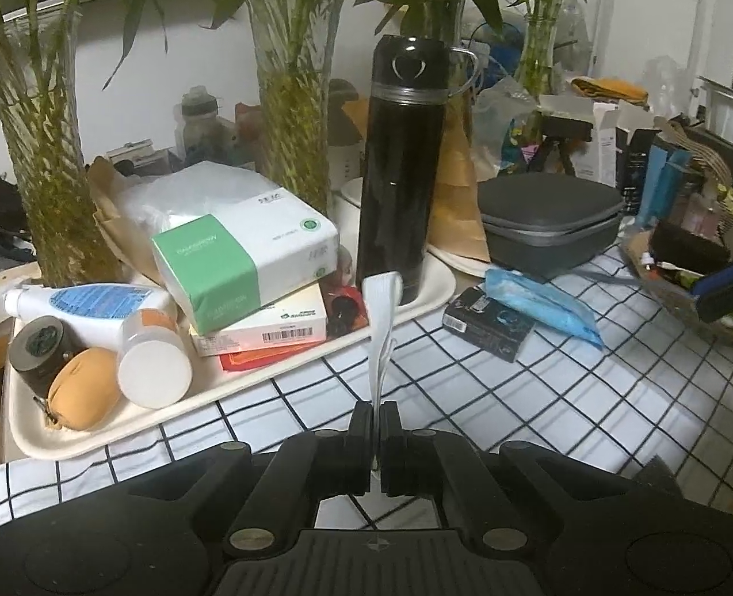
(1) does the blue wipes pack @ x=542, y=299 sit closer to the lens than the cream tray @ x=209, y=389 does
Return a boolean.
Solution: false
(2) does the black flask @ x=401, y=173 sit closer to the lens than the flat white strap @ x=382, y=322 does
Return a boolean.
Solution: false
(3) does the checked tablecloth @ x=525, y=391 sit closer to the lens than the tan pouch @ x=85, y=388 does
Return a boolean.
Solution: false
(4) does the spot at pixel x=676, y=158 sit closer to the lens than the spot at pixel x=145, y=140 does
Return a boolean.
Solution: true
(5) does the spot at pixel x=448, y=310 sit closer to the lens than the spot at pixel x=533, y=508 does
Return a boolean.
Solution: false
(6) does the spot at pixel x=268, y=214 sit closer to the lens than the spot at pixel x=137, y=151 does
Return a boolean.
Solution: true
(7) What's the z-distance of the spot at pixel x=420, y=257 from the camera?
Solution: about 398 mm
